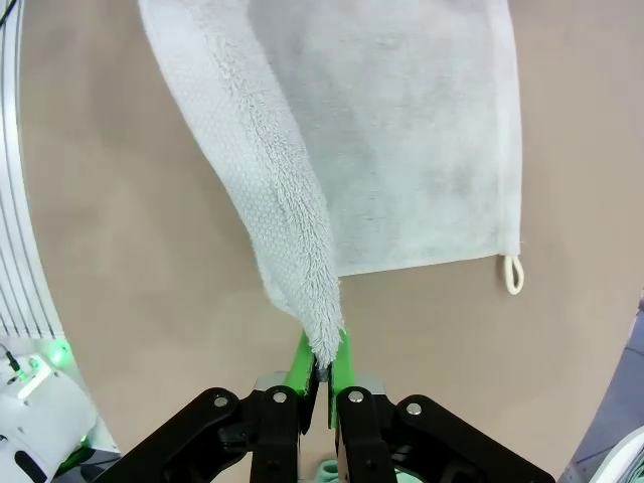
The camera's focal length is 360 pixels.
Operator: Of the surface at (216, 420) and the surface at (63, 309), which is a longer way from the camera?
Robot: The surface at (63, 309)
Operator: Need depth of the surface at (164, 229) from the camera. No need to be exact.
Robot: Approximately 248 millimetres
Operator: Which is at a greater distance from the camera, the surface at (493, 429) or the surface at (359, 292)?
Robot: The surface at (493, 429)
